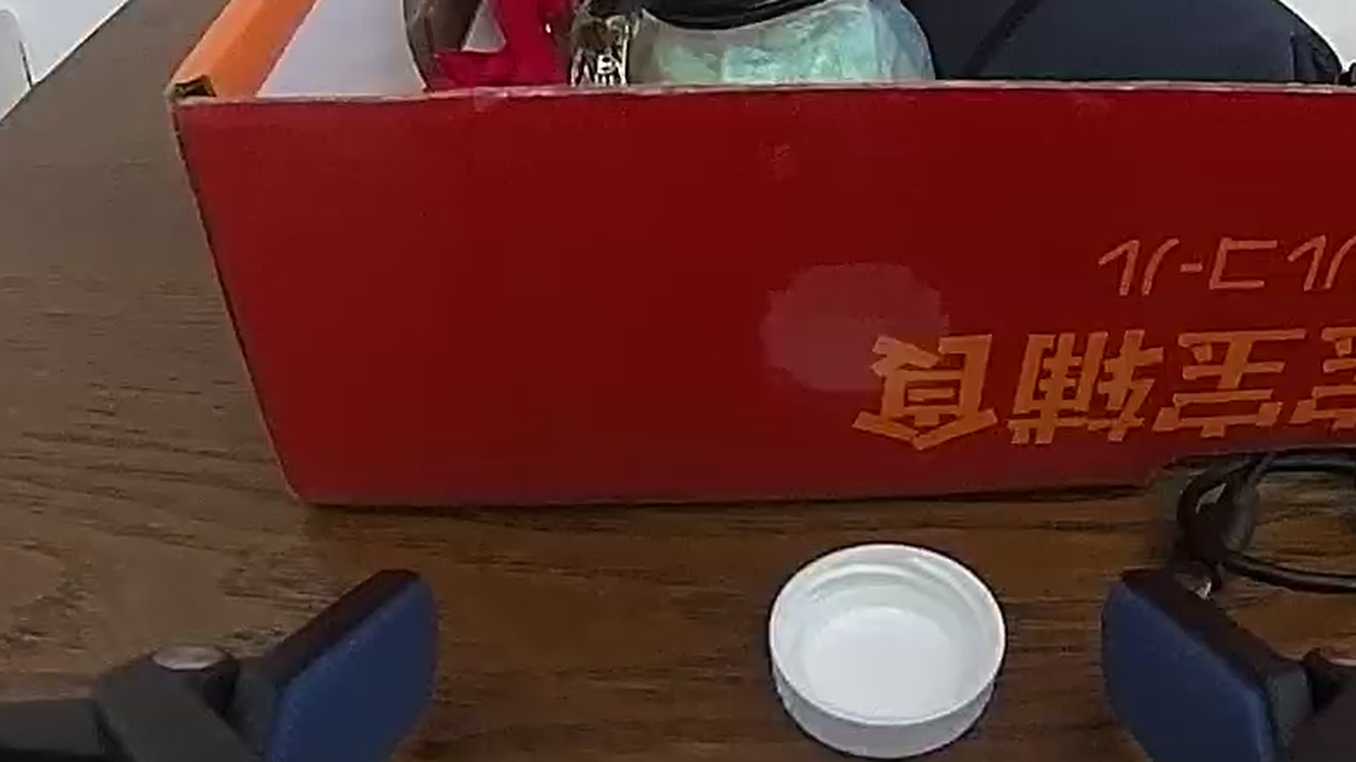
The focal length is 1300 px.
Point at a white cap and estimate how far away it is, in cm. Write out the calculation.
Position in the image: (884, 645)
Edge pixels: (767, 641), (1004, 663)
Span in pixels = sqrt((1004 - 767)^2 + (663 - 641)^2) = 238 px
True span: about 3.0 cm
Depth = focal length * true span / span in pixels = 1300 * 3.0 / 238 = 16.4 cm
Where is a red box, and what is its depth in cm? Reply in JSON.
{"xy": [955, 307], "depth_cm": 16.6}
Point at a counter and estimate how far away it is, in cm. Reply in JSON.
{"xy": [52, 425], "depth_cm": 20.8}
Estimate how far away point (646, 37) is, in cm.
22.1
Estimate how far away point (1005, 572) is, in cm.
18.1
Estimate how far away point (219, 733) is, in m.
0.083
